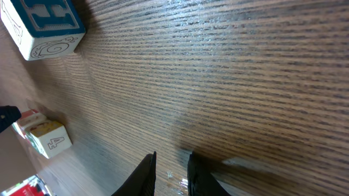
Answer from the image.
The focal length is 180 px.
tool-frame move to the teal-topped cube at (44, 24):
Left 7 cm, up 7 cm and forward 3 cm
